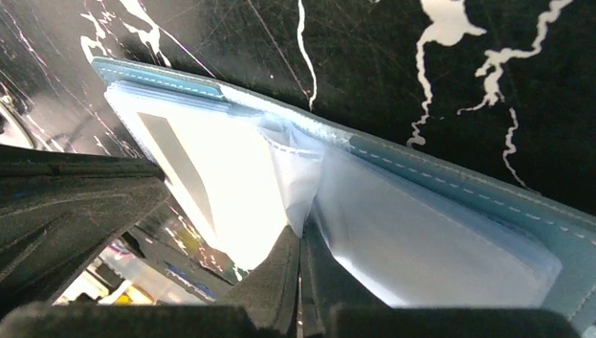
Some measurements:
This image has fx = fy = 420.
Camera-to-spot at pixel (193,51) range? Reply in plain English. In camera coordinates, the spot at pixel (193,51) has a depth of 4.6 inches.
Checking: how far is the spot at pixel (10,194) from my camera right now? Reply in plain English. The spot at pixel (10,194) sits 4.7 inches from the camera.
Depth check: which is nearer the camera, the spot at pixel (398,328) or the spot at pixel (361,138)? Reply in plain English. The spot at pixel (398,328) and the spot at pixel (361,138) differ in depth, and the closer of them is the spot at pixel (398,328).
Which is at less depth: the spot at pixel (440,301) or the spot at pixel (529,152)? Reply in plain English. Of the spot at pixel (440,301) and the spot at pixel (529,152), the shallower in depth is the spot at pixel (529,152).
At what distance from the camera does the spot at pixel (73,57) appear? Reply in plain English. Looking through the camera, the spot at pixel (73,57) is about 6.7 inches away.
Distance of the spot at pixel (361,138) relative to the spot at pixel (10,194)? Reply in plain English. From the spot at pixel (10,194) to the spot at pixel (361,138) it is 4.0 inches.
